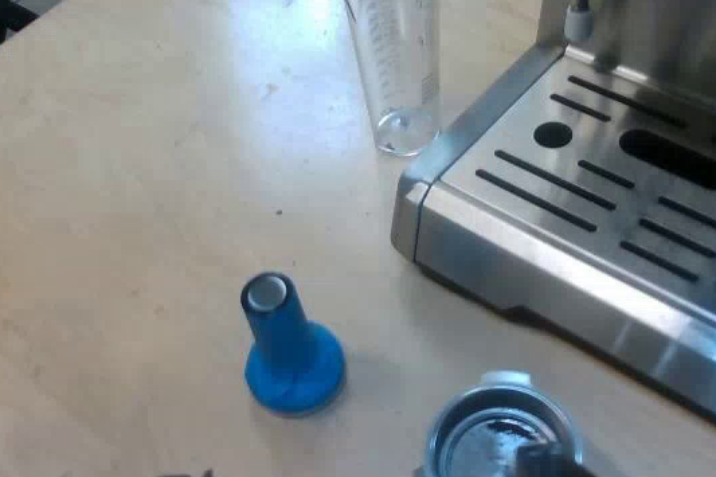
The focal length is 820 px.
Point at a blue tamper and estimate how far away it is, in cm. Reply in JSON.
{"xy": [292, 351], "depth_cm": 37.6}
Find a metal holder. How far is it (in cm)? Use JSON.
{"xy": [497, 454], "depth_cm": 33.0}
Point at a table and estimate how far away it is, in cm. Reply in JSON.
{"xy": [67, 268], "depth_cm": 48.4}
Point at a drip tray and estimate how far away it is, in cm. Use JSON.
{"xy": [632, 199], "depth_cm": 37.8}
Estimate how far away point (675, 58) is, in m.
0.40
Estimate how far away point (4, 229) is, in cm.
50.9
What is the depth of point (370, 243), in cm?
46.0
